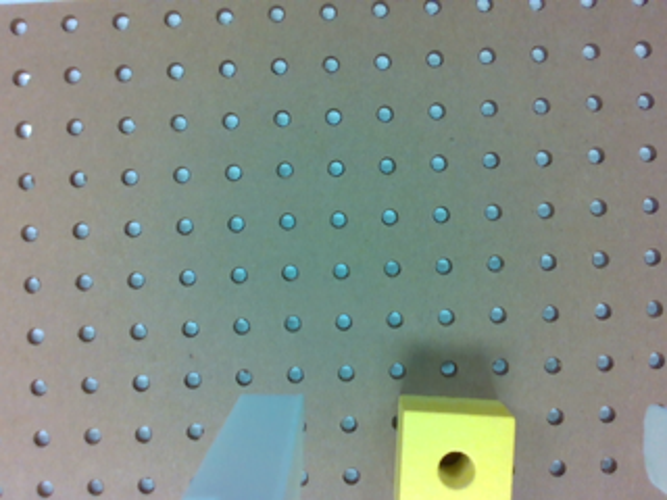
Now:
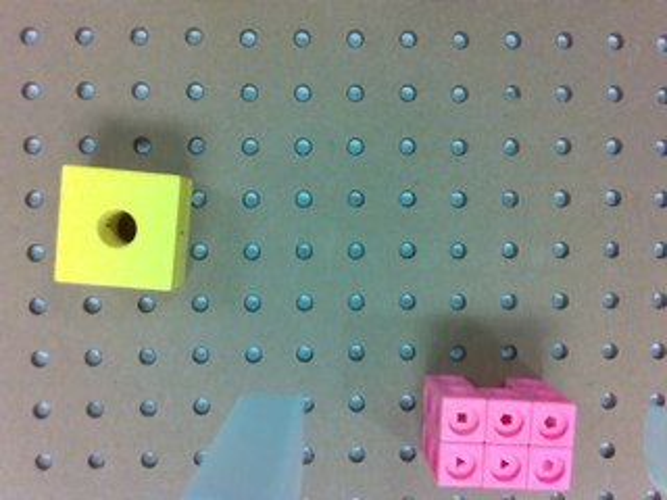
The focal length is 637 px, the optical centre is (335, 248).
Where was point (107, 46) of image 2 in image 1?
[414, 278]
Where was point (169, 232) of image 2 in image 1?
[506, 471]
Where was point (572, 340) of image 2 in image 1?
out of view
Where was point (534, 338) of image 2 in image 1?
out of view
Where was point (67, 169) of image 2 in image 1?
[409, 415]
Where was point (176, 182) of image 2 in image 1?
[511, 423]
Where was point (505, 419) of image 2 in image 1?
out of view
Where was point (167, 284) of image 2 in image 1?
out of view
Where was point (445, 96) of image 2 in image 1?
out of view
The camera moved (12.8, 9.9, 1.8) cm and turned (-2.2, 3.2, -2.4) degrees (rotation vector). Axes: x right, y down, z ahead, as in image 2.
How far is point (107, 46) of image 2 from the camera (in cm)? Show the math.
Same point in image 1: (414, 278)
Lens distortion: small
With the camera's turn undone = (414, 278) rotated by (2.2, -3.2, 2.4) degrees = (377, 256)
Disparity in x = 377 - 107 = 270 px
Pixels from centre = 377 - 335 = 42 px
Depth = (focal length * move right - pixels from centre * move ahead) / disparity = (637 * 12.8 - 42 * 1.8) / 270 = (8153.6 - 75.6) / 270 = 8078 / 270 = 29.9 cm
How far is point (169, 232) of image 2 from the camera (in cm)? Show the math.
Same point in image 1: (506, 471)
Lens distortion: small
With the camera's turn undone = (506, 471) rotated by (2.2, -3.2, 2.4) degrees = (458, 447)
Disparity in x = 458 - 169 = 289 px
Pixels from centre = 458 - 335 = 123 px
Depth = (focal length * move right - pixels from centre * move ahead) / disparity = (637 * 12.8 - 123 * 1.8) / 289 = (8153.6 - 221.4) / 289 = 7932.2 / 289 = 27.4 cm
